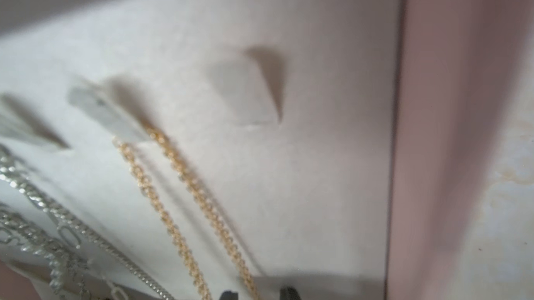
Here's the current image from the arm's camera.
Q1. how far left or right do the fingers have to go to be in line with the lid hook
(a) left by 3.2 cm
(b) right by 3.2 cm
A1. (a)

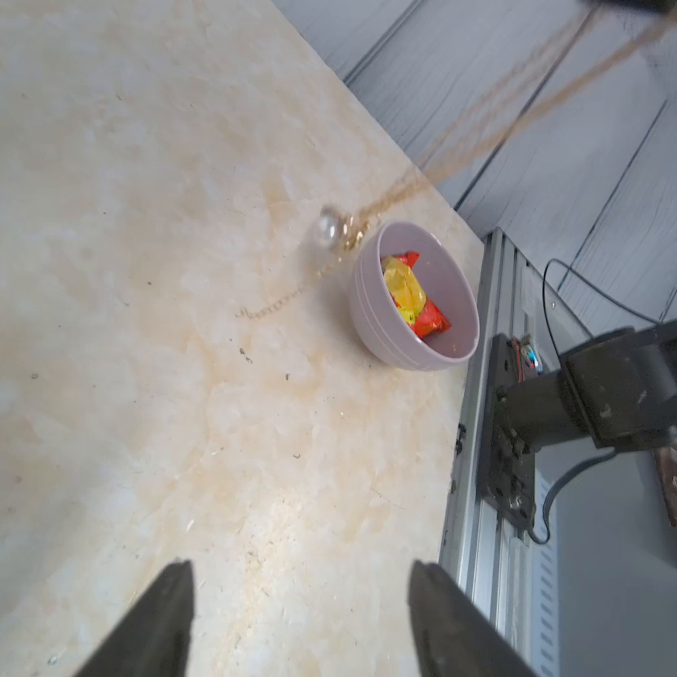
Q2. how far left or right do the fingers have to go to be in line with the pale bead at (328, 231)
(a) left by 3.5 cm
(b) right by 3.5 cm
A2. (b)

